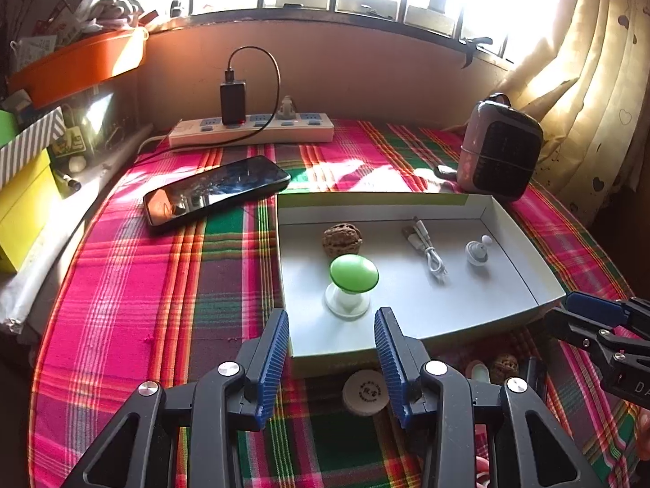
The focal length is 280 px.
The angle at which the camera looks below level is 44 degrees.
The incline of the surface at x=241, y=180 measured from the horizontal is 0 degrees.
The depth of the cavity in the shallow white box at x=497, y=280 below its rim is 3.2 centimeters.
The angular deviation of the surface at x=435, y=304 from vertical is 89 degrees.
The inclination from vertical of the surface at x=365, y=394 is 87 degrees.
